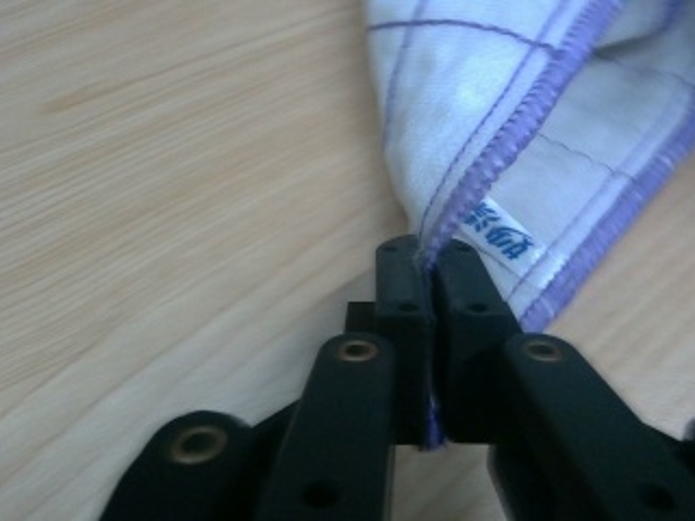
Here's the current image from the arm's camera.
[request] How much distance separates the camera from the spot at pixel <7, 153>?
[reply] The camera is 6.2 in from the spot at pixel <7, 153>.
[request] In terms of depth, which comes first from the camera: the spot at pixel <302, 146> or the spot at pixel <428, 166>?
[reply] That would be the spot at pixel <428, 166>.
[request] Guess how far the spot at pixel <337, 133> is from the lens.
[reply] It's 5.9 in away.
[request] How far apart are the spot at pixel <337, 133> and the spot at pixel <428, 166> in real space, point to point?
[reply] Roughly 2.1 in in a straight line.
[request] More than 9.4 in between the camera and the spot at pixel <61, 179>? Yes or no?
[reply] No.
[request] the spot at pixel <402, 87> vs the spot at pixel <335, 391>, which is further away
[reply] I think the spot at pixel <402, 87>.
